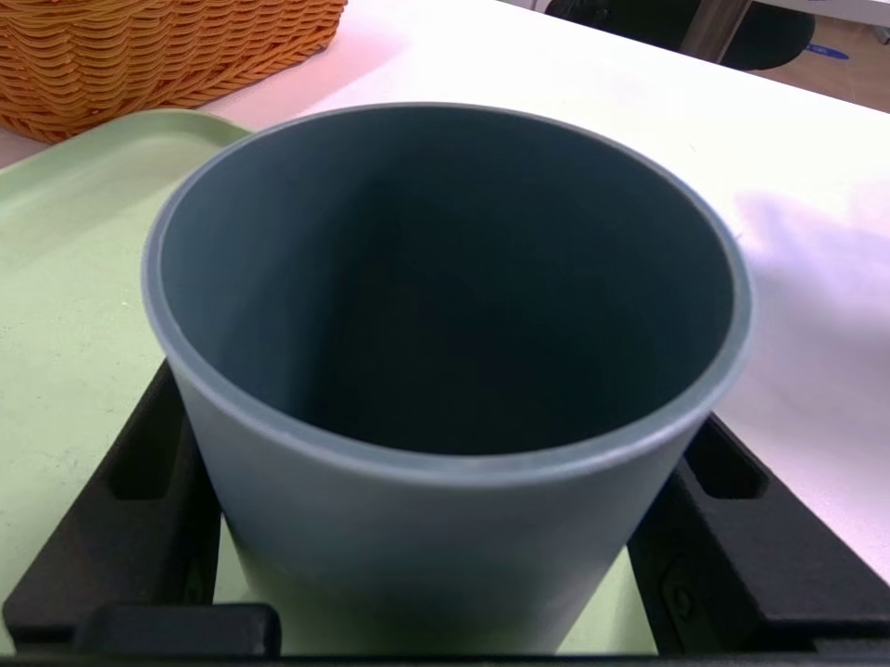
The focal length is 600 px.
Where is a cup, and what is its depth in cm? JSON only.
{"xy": [447, 285], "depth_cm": 11.6}
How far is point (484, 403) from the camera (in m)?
0.127
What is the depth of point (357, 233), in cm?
11.0
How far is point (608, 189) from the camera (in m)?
0.089
